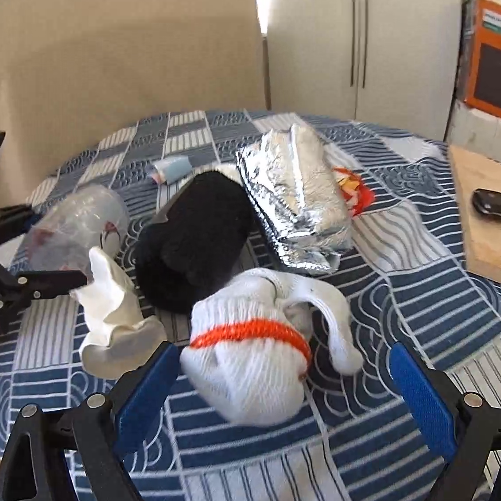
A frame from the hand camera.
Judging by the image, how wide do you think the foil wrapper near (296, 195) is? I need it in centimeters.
About 4.8 cm across.
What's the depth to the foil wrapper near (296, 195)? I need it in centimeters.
Close to 14.0 cm.
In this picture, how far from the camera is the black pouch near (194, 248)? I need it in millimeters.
I'd estimate 130 mm.
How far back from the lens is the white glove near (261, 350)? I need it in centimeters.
Close to 9.8 cm.
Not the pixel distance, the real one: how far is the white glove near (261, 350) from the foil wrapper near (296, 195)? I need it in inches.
3.2 in or so.
